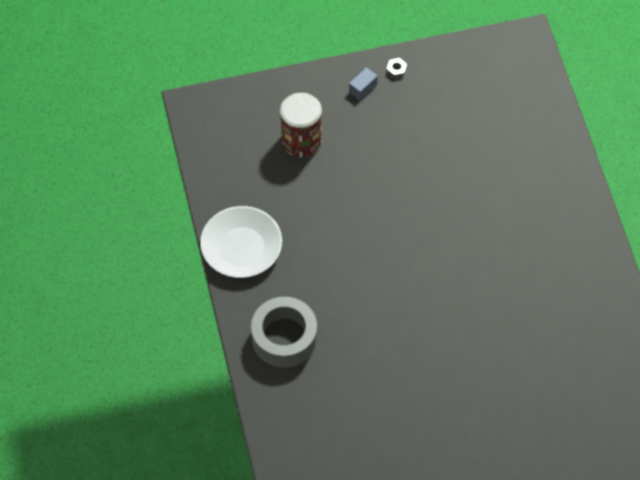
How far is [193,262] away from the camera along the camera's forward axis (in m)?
4.37

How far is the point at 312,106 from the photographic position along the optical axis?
350.0 centimetres

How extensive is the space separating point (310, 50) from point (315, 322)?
1428 mm

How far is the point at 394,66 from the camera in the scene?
367.2 cm

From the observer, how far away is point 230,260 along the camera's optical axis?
346.7 cm

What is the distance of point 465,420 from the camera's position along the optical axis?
130.57 inches

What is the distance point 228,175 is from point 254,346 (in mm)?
360

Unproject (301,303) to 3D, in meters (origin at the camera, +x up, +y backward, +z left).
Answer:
(-0.110, -3.374, 0.032)

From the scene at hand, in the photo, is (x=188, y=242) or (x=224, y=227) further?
(x=188, y=242)

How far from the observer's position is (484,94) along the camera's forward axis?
3643mm

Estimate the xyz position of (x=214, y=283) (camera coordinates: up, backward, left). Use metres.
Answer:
(-0.077, -3.449, 0.187)

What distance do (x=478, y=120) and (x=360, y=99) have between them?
0.735 ft

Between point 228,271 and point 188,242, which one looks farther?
point 188,242

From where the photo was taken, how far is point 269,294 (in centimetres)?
343.8

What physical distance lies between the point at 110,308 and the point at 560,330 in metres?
1.27

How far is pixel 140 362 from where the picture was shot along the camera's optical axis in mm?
4250

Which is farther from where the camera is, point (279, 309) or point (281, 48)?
point (281, 48)

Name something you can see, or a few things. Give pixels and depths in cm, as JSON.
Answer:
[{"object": "nut", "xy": [396, 64], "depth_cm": 366.7}, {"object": "plate", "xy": [241, 241], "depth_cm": 348.6}]
